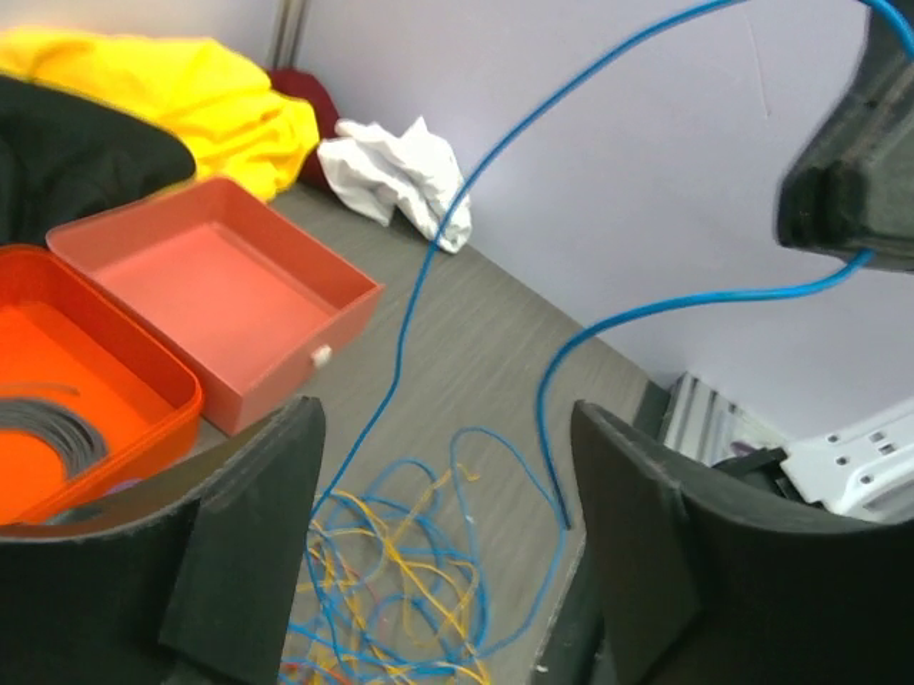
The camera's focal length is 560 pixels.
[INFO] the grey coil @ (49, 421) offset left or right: 27.2cm left
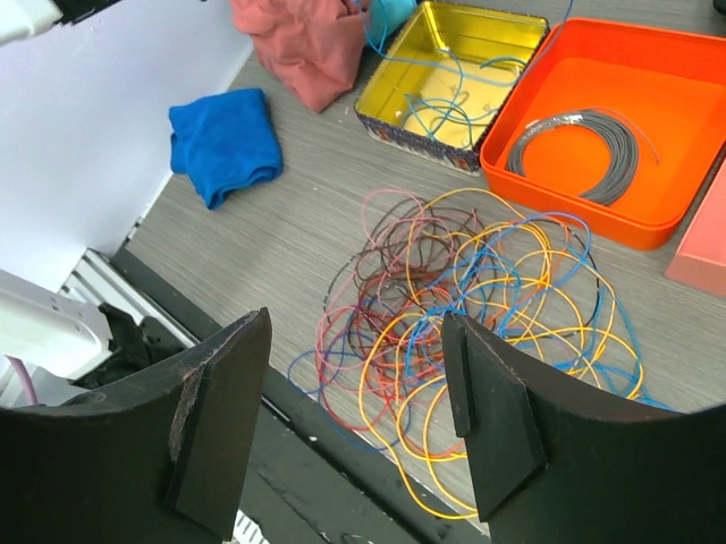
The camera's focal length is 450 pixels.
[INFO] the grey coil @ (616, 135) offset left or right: 25.3cm right
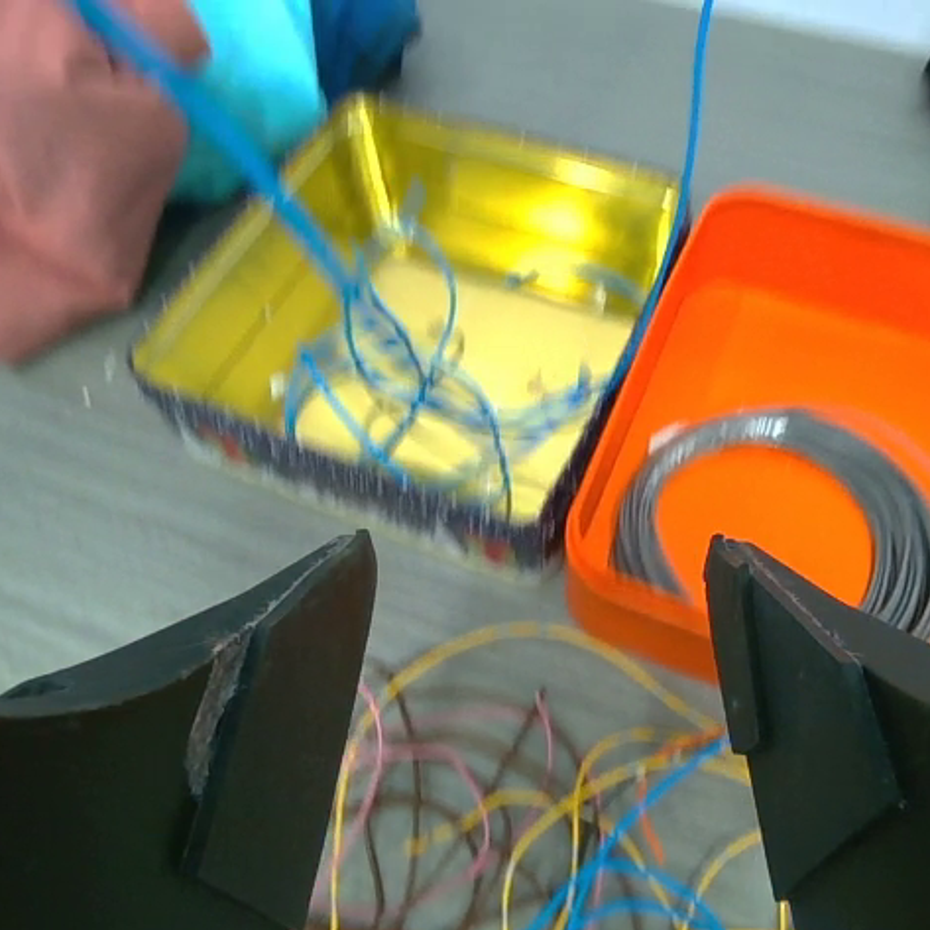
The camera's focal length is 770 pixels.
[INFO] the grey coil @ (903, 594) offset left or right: 12.9cm right
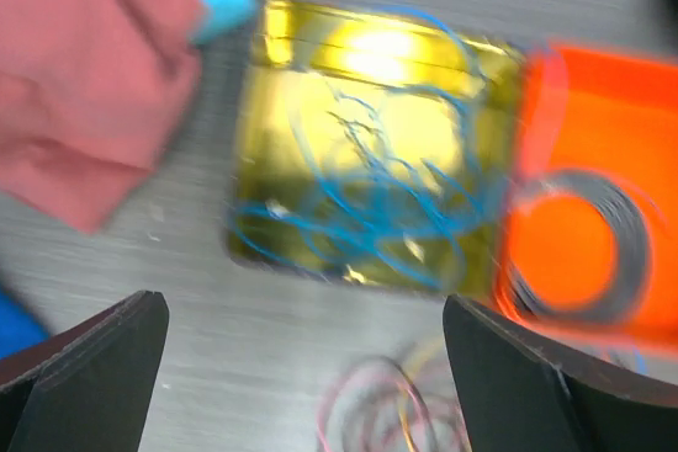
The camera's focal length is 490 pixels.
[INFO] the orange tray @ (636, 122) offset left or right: 25.1cm right
